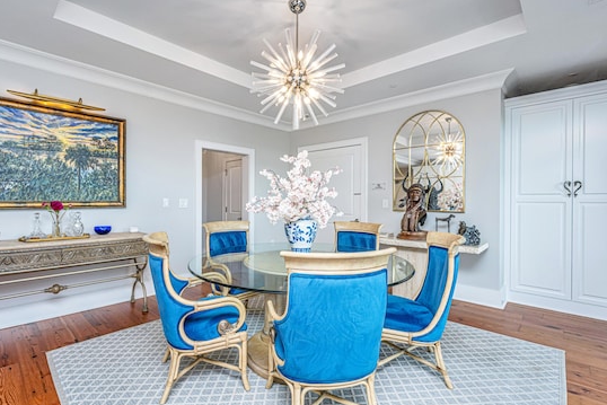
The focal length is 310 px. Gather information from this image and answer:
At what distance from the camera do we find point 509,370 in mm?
2288

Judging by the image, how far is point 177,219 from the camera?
13.2 feet

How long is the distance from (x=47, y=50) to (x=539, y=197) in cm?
535

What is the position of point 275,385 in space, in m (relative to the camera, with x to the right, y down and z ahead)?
(-0.19, 1.18, 1.98)

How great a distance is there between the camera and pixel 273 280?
6.47 ft

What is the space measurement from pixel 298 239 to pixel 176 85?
2.62 m

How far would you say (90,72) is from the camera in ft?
10.4

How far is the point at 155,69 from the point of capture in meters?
3.22

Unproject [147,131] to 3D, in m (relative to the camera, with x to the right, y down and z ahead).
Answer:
(-1.96, -0.88, 3.70)

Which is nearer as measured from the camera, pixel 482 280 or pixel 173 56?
pixel 173 56

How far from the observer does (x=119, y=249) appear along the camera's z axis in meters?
3.04

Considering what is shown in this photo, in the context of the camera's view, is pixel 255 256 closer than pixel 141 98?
Yes

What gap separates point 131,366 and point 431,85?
13.7 ft

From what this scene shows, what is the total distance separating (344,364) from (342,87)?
10.9 ft

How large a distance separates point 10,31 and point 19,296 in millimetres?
2274

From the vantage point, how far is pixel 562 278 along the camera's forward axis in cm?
358

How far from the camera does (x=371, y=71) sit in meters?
3.65

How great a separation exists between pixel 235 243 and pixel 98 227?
56.5 inches

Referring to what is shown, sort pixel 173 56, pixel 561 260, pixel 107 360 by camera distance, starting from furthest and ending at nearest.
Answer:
1. pixel 561 260
2. pixel 173 56
3. pixel 107 360

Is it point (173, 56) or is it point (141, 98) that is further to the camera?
point (141, 98)

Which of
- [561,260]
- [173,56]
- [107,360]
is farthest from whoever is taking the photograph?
[561,260]

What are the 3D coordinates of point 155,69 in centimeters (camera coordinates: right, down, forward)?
(-162, -144, 322)

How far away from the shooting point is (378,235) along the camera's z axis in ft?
10.3
